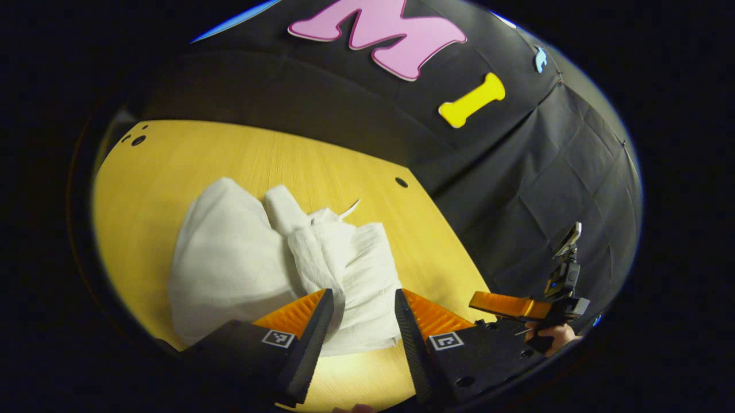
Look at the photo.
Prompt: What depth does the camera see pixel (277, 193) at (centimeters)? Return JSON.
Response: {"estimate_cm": 23.2}

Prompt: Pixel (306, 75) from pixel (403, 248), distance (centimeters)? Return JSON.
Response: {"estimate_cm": 50.2}

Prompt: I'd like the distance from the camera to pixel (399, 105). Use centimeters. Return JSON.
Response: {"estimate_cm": 44.1}

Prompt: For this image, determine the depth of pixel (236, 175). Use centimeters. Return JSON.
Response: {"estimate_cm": 27.5}

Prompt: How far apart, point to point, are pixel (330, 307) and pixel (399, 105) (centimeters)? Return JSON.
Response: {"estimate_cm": 54.3}

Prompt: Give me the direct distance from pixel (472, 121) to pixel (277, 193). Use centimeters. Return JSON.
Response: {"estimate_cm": 68.3}

